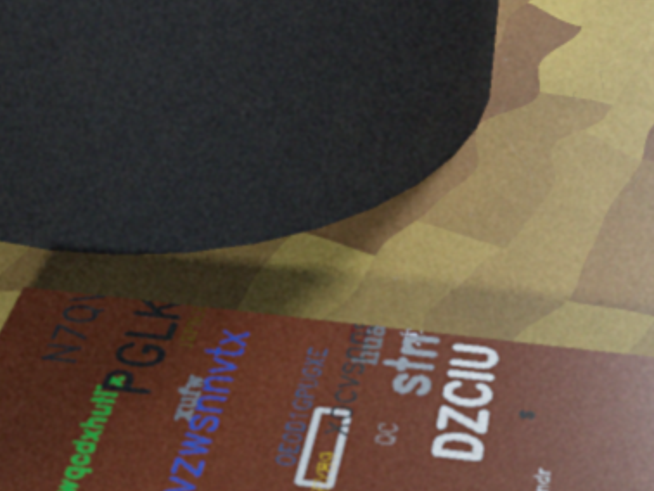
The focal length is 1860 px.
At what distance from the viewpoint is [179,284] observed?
451 millimetres

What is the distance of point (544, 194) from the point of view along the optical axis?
48.5cm

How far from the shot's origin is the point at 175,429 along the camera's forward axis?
375mm

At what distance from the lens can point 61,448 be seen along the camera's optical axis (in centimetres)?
37.0

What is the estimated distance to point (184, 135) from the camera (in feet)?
1.449

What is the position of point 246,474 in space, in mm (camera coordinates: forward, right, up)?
(364, -16, -45)

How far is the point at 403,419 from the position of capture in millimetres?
378

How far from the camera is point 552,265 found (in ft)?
1.506

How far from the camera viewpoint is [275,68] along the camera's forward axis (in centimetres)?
43.8

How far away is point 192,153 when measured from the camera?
445 millimetres
